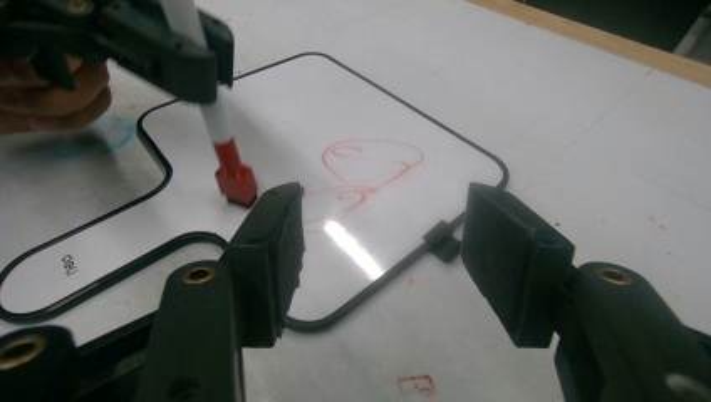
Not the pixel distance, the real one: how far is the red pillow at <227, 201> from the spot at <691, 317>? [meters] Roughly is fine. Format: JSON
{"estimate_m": null}
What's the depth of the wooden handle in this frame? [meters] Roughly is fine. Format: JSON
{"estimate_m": null}
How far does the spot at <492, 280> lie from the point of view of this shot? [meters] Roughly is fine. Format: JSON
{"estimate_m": 0.09}
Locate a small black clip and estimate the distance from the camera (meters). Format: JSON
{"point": [441, 237], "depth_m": 0.18}
